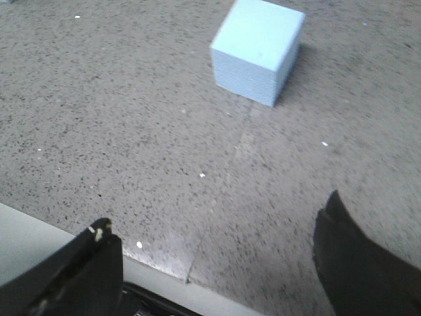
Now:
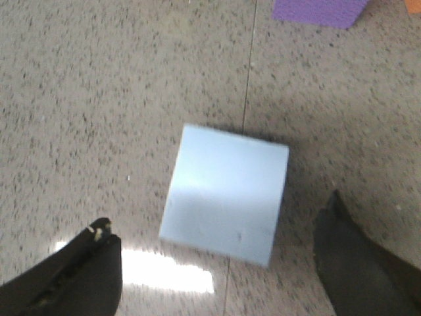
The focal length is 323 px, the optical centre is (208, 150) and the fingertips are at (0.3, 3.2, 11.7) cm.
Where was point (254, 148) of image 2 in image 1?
[280, 10]
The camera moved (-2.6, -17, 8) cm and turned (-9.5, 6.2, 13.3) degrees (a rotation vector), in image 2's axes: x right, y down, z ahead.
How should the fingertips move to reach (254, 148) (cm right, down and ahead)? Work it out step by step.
Match in image 1: (280, 10)
Lens distortion: small
Corrected for the turn = (280, 10) rotated by (9.5, -6.2, -13.3) degrees = (206, -67)
Parallax in y = -67 - 148 = -215 px
Pixels from centre = -67 - 150 = -217 px
Depth = (focal length * move down - pixels from centre * move ahead) / parallax = (323 * (-17) - (-217) * 8) / (-215) = (-5491 - (-1736)) / (-215) = -3755 / (-215) = 17.5 cm
Right of the camera = (x - centre x) * depth / focal length = (254 - 208) * 17.5 / 323 = 2.5 cm
Down from the camera = (y - centre y) * depth / focal length = (148 - 150) * 17.5 / 323 = -0.1 cm
From the fingertips = (right, down, depth) - fingertips = (2.5, -0.1, 17.5) - (0.3, 3.2, 11.7) = (2.2, -3.3, 5.8) cm
Between the fingers? no
